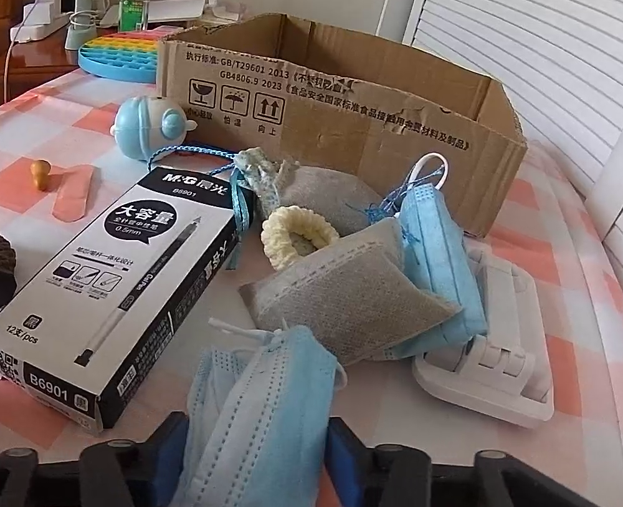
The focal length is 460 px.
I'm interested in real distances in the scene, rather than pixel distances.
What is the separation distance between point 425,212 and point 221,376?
0.134 metres

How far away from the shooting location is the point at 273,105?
29.6 centimetres

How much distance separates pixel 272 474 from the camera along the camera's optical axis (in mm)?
108

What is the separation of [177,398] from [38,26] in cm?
83.9

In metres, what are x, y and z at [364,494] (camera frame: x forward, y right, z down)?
(0.084, 0.012, 0.048)

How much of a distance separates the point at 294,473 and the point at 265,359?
0.035 meters

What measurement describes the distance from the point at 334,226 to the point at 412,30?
93.8 cm

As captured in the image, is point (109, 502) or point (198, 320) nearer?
point (109, 502)

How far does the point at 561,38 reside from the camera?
531mm

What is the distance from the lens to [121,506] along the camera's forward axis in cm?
6.1

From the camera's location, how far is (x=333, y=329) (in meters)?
0.185

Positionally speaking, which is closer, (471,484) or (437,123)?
(471,484)

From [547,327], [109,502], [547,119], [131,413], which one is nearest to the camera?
[109,502]

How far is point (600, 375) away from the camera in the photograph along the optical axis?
233 mm

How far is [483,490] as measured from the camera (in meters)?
0.072

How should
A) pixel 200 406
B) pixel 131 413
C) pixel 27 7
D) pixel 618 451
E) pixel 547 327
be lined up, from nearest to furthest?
pixel 200 406 → pixel 131 413 → pixel 618 451 → pixel 547 327 → pixel 27 7

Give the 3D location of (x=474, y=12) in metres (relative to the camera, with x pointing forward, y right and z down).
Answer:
(0.744, 0.311, -0.455)

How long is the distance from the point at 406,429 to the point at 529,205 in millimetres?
288

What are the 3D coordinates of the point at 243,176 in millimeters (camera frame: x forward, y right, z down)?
(263, -38, -45)

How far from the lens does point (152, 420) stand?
6.22 inches

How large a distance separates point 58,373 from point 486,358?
17.3cm

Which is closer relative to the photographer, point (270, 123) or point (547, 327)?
point (547, 327)

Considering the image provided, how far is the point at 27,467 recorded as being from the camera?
0.221 ft
